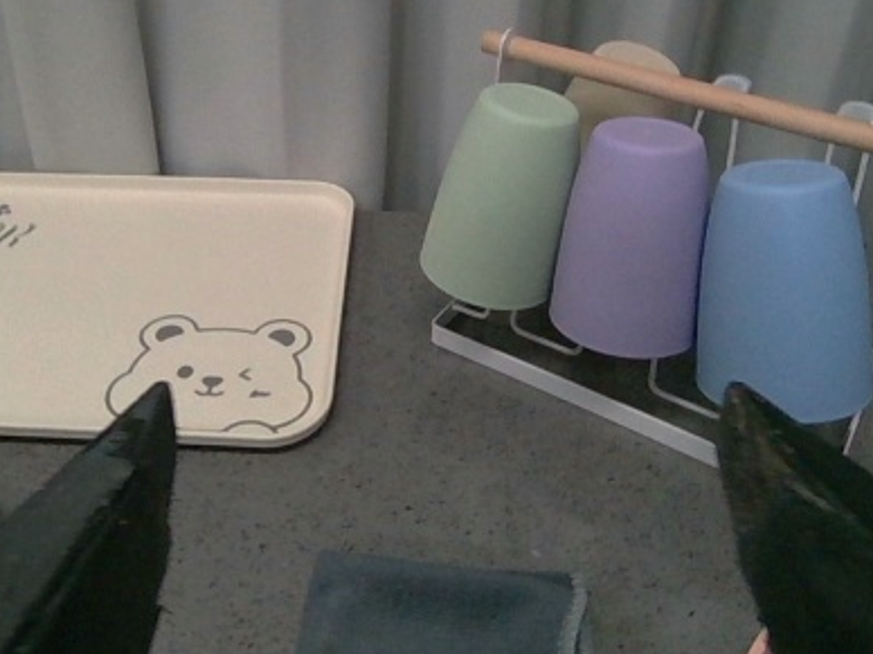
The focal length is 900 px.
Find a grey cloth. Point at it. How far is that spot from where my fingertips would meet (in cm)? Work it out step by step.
Where the fingertips would meet: pixel (426, 405), depth ≈ 10.0 cm
Grey cloth: pixel (433, 648), depth ≈ 36.5 cm
Ahead = object depth - fingertip depth = 36.5 - 10.0 = 26.5 cm
Right of the fingertips ≈ 2.3 cm
Down from the fingertips ≈ 16.0 cm
Distance = sqrt(ahead^2 + right^2 + down^2) = sqrt(26.5^2 + 2.3^2 + 16.0^2) = 31.0 cm
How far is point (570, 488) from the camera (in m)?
0.450
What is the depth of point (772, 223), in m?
0.389
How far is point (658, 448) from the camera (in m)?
0.473
